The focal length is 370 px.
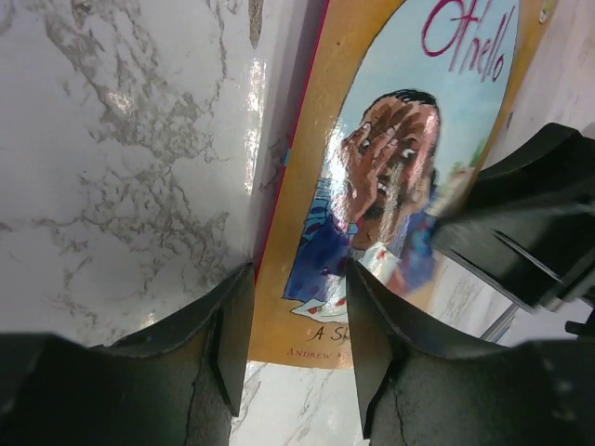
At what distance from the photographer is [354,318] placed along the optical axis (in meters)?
0.120

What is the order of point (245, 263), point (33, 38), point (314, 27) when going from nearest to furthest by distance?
1. point (33, 38)
2. point (314, 27)
3. point (245, 263)

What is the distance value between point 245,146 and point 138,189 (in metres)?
0.038

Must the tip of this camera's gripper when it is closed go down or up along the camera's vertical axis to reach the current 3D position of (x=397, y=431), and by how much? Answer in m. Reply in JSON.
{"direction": "down", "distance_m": 0.024}

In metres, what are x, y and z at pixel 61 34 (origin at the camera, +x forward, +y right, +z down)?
(0.079, -0.053, -0.042)

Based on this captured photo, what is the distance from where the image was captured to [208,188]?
0.122 metres

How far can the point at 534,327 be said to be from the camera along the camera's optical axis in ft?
2.584

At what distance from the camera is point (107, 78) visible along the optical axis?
0.089 meters

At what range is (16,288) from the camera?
94mm

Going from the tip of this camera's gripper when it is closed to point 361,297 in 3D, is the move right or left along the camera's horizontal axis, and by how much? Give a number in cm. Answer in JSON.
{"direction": "right", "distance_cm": 1.9}

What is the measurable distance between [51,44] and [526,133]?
1.179 ft

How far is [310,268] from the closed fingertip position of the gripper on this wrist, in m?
0.017

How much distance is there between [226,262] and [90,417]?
100 millimetres

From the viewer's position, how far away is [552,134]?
0.736 feet

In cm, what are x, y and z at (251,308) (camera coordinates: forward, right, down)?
(13.7, -1.9, 3.2)

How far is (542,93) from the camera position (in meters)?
0.311

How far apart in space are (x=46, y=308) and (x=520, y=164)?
241mm

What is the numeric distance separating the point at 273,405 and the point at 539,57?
0.311 metres

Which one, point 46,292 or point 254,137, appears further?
point 254,137

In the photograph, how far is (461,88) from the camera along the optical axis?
0.176 meters

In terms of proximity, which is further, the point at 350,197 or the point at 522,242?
the point at 522,242

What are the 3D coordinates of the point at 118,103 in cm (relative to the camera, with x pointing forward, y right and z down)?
(9.3, -4.7, -3.1)

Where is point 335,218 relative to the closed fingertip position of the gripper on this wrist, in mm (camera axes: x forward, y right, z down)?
(12, 16, -21)

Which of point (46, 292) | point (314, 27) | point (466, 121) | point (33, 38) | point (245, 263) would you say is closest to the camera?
point (33, 38)

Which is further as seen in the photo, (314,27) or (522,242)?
(522,242)

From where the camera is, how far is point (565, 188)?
210mm

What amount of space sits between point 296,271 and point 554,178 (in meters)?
0.173
